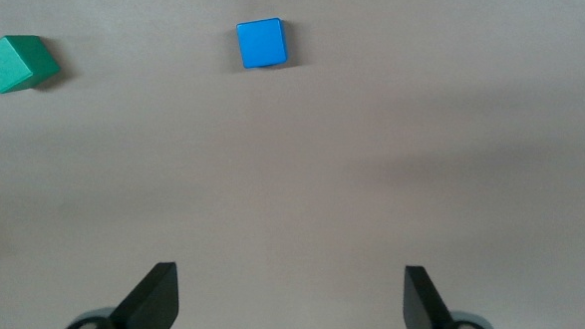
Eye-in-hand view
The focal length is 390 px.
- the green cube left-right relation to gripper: left
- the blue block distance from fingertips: 314 mm
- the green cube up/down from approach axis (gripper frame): up: 109 mm
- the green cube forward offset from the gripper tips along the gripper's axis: 281 mm
